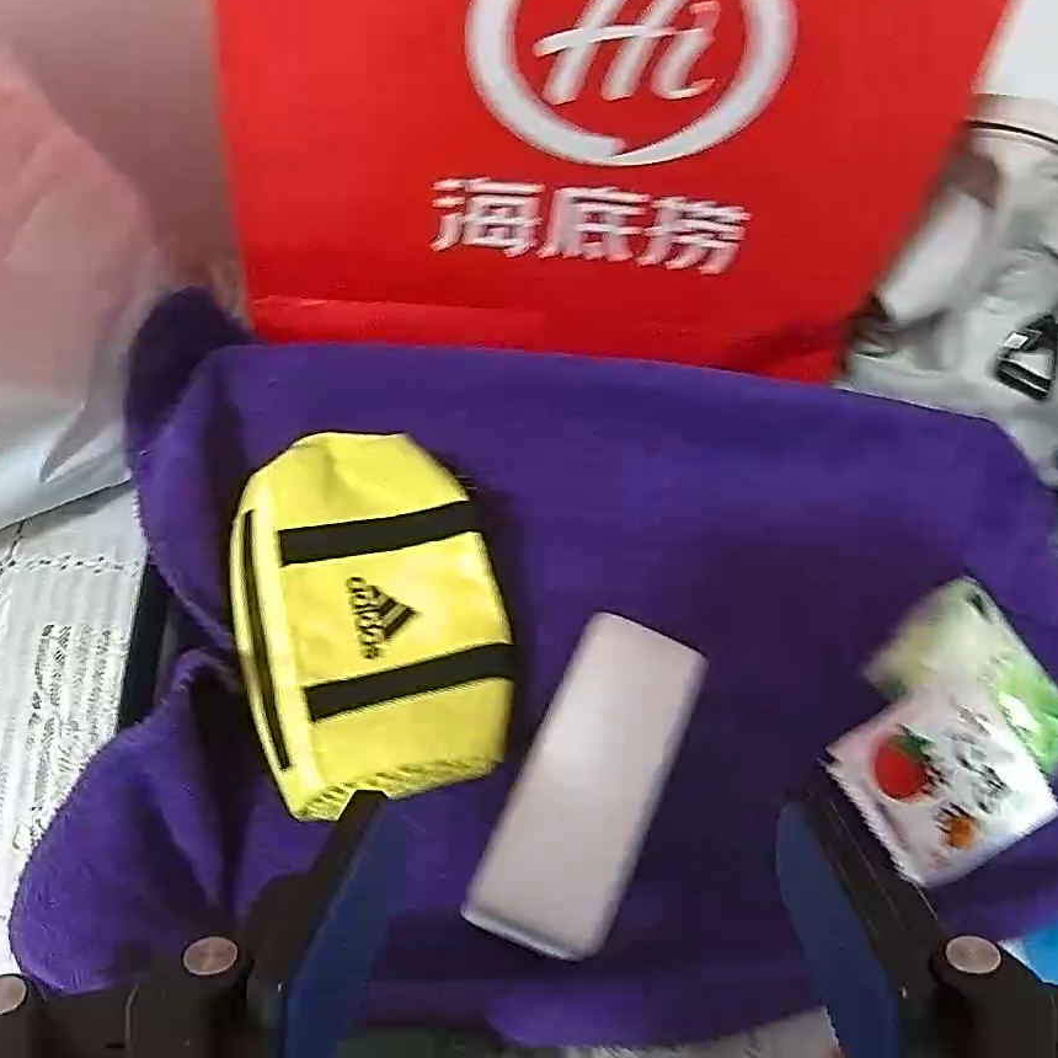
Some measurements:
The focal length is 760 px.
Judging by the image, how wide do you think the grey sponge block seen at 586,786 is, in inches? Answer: about 1.2 inches
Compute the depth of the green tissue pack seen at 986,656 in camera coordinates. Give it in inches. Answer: about 9.5 inches
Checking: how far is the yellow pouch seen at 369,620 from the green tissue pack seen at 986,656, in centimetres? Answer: about 20.4 centimetres
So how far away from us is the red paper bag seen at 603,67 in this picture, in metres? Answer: about 0.165 metres
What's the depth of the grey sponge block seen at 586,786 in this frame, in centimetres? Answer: about 16.7 centimetres
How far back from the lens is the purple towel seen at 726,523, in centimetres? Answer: about 27.5 centimetres
